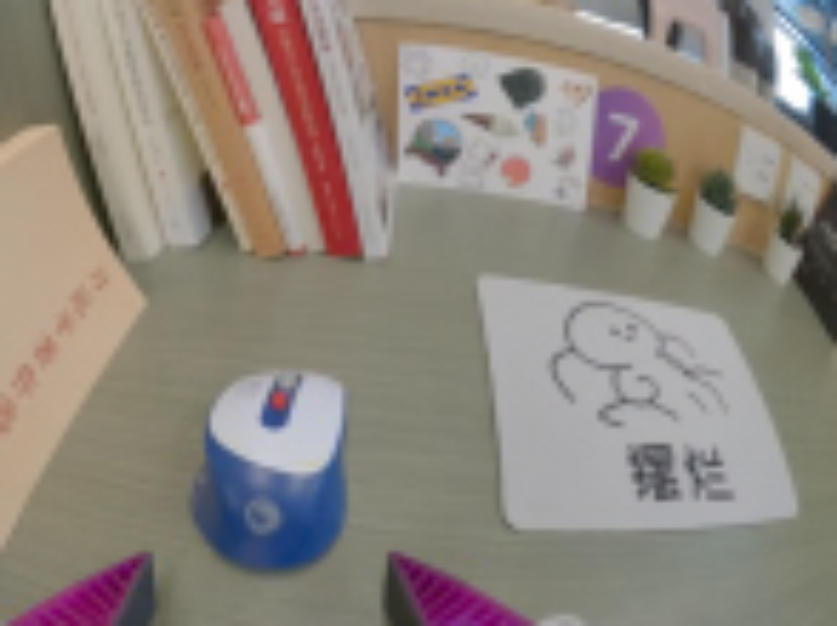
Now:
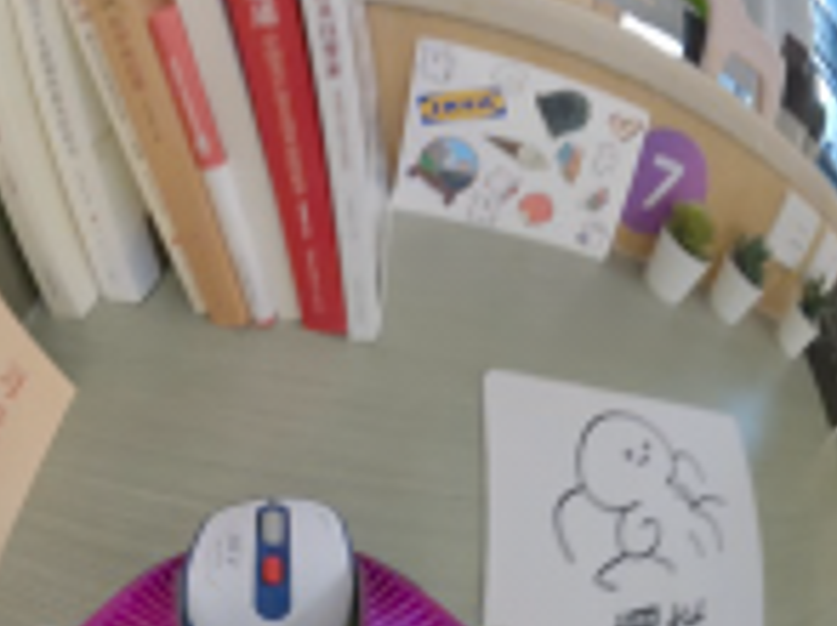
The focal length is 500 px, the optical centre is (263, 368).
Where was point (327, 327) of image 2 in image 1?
[346, 251]
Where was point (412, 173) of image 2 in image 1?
[409, 152]
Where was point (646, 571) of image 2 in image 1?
[650, 415]
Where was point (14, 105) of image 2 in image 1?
[106, 86]
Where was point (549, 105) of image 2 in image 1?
[510, 82]
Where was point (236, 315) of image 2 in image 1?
[274, 246]
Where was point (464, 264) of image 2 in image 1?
[458, 215]
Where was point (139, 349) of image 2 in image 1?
[198, 276]
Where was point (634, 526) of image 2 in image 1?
[630, 381]
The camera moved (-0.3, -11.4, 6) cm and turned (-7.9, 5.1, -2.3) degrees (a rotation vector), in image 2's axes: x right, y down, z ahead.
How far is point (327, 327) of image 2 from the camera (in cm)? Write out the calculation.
Match in image 1: (346, 251)
Lens distortion: small
With the camera's turn undone = (346, 251) rotated by (7.9, -5.1, 2.3) degrees = (309, 180)
Shift in y = 180 − 327 = -147 px
Pixels from centre = 180 − 368 = -188 px
Depth = (focal length × move down − pixels from centre × move ahead) ÷ shift = (500 × (-11.4) − (-188) × 6) ÷ (-147) = (-5700 − (-1128)) ÷ (-147) = -4572 ÷ (-147) = 31.1 cm
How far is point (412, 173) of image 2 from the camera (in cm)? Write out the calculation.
Match in image 1: (409, 152)
Lens distortion: too large to triangulate
Estimated depth ≈ 37.0 cm
